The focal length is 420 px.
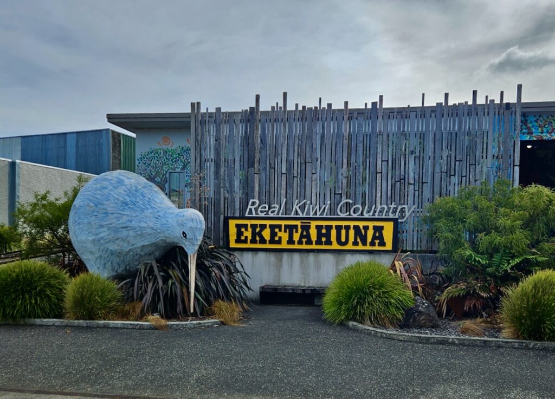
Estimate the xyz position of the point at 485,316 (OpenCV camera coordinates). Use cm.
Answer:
(338, 190, 688)

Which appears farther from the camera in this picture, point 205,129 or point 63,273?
point 205,129

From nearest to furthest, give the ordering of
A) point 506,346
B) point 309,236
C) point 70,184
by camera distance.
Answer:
point 506,346 → point 309,236 → point 70,184

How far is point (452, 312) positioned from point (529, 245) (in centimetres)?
174

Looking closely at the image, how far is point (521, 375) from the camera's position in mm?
4691

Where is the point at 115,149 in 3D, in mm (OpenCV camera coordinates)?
(-10153, -3163, 26656)

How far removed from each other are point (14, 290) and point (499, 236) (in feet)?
26.3

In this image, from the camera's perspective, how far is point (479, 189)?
323 inches

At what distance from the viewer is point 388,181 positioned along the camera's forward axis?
9258 mm

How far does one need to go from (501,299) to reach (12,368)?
6820mm

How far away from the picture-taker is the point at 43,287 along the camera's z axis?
698 cm

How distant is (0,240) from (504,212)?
1357 centimetres

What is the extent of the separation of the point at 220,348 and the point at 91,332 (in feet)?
6.99

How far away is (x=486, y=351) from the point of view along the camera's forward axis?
5.52m

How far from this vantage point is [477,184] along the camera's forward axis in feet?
29.6

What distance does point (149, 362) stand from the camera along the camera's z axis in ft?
16.5

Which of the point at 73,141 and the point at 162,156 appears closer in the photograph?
the point at 162,156

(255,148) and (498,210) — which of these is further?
(255,148)

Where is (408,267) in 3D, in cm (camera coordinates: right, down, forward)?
(268, 138, 866)

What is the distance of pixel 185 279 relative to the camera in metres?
7.36

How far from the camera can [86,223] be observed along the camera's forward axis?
24.4 ft

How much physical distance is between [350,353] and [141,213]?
4.24 m

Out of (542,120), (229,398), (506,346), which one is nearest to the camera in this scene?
(229,398)
